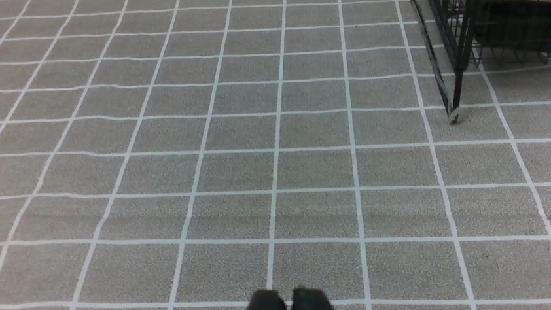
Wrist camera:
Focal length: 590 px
### How much distance separates the camera from pixel (201, 288) in m? Answer in JSON.
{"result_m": 0.290}

### in the picture how much farther away pixel (135, 12) is than pixel (167, 219)
(Unit: m) Answer in JSON.
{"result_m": 0.205}

### Give me the depth of pixel (540, 178). (Unit: m) Answer in JSON.
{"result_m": 0.335}

### depth from camera for pixel (180, 189)
(Unit: m) Answer in JSON.
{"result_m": 0.348}

